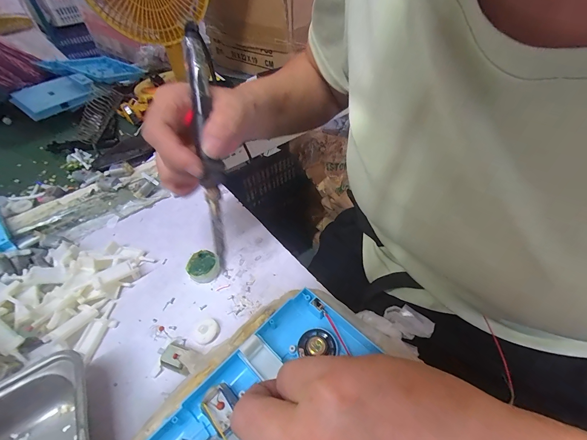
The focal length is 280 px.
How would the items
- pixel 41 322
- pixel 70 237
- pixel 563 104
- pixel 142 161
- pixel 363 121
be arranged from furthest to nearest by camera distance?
pixel 142 161, pixel 70 237, pixel 41 322, pixel 363 121, pixel 563 104

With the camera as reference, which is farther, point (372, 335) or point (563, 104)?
point (372, 335)

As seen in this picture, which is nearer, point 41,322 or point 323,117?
point 41,322

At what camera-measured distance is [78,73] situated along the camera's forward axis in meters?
0.631

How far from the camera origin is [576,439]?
0.350 feet

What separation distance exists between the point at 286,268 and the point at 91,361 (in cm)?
19.3

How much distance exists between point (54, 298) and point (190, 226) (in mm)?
148

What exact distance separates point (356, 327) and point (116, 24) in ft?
2.114

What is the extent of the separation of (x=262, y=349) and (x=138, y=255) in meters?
0.201

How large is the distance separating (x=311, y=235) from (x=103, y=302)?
0.884 m

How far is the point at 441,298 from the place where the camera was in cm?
28.1

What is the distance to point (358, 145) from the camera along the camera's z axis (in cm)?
24.1

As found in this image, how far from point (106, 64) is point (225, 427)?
892 millimetres

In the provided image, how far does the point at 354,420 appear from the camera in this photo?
0.365 feet

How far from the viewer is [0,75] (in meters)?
0.650

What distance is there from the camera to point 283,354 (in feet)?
0.691

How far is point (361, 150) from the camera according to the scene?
0.784 feet

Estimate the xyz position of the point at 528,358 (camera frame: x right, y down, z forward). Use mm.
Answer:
(242, 143, 285)

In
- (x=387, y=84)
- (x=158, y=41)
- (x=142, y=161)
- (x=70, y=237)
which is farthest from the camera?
(x=158, y=41)

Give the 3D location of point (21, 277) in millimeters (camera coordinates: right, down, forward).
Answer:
(-268, 57, 273)

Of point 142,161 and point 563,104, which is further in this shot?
point 142,161

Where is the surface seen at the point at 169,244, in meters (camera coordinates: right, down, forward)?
(-0.151, 0.030, 0.337)

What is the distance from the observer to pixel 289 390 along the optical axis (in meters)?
0.140
